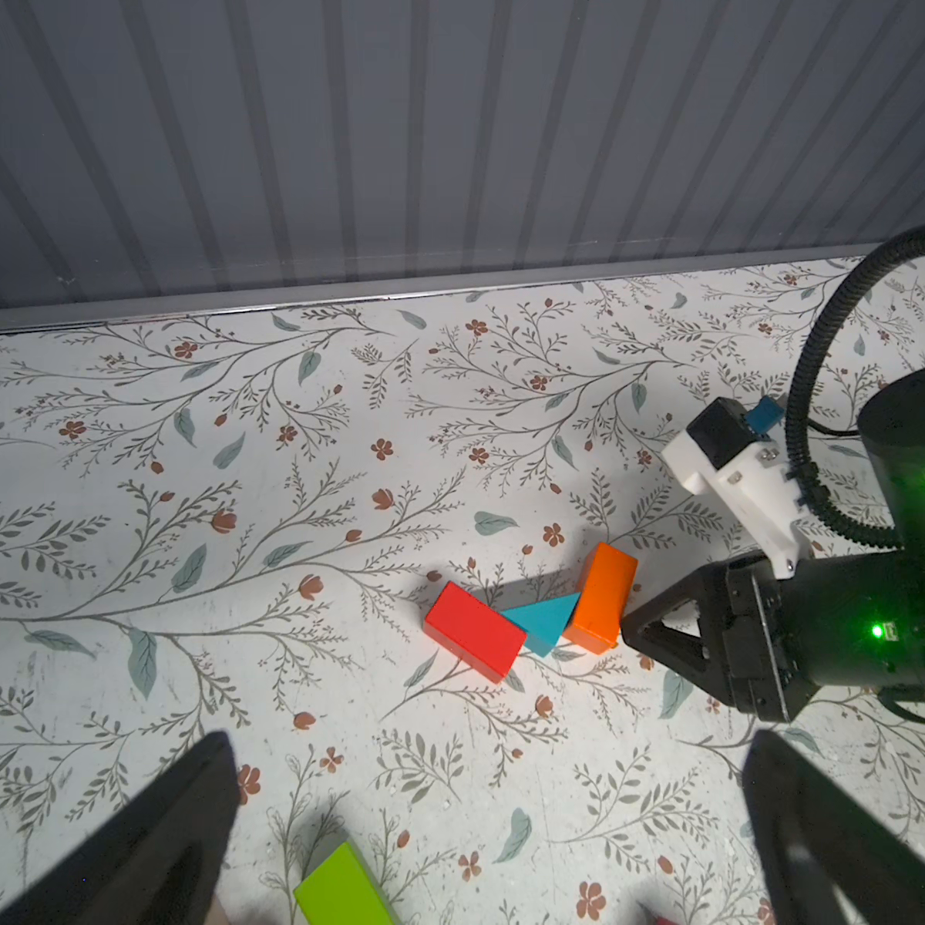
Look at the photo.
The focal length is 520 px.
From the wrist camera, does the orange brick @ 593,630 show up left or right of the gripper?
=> Pretty sure it's right.
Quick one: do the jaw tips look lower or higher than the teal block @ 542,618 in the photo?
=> The jaw tips are lower in the photo.
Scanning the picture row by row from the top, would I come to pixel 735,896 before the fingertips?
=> No.
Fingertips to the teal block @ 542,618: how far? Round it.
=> Around 9 inches to the teal block @ 542,618.
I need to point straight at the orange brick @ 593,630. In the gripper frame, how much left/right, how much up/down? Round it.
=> Move 3 inches right and 6 inches down.
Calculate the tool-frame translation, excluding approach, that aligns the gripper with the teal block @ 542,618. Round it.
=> It's 1 inch right and 5 inches down.
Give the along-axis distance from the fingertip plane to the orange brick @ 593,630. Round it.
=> Roughly 7 inches ahead of the tips.
